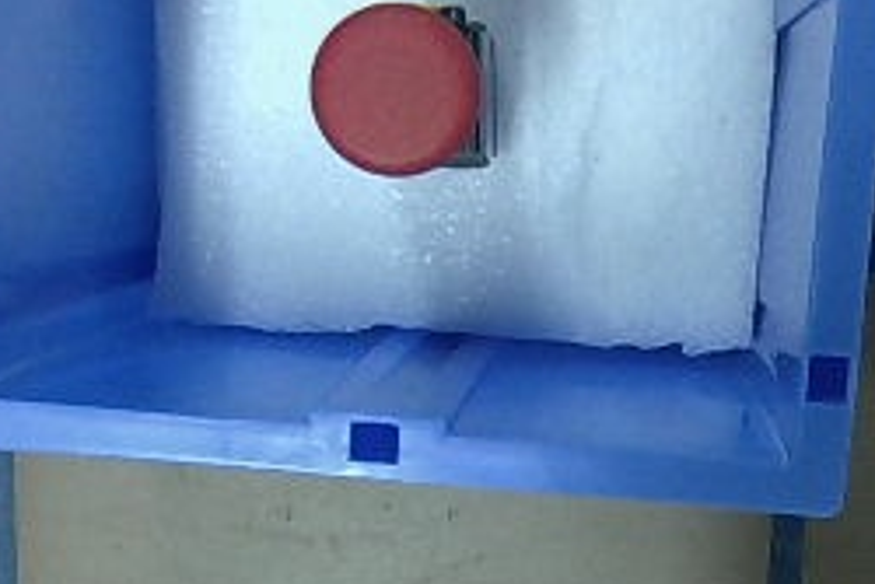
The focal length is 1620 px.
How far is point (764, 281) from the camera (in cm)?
42.7
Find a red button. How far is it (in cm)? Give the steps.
Location: (397, 68)
Edges: (397, 5), (397, 176)
Size in pixels = 176 - 5 = 171 px
True size ~ 3.7 cm
Depth = focal length * true size / size in pixels = 1620 * 3.7 / 171 = 35.1 cm
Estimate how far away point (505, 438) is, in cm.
34.8
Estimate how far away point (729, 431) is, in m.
0.369
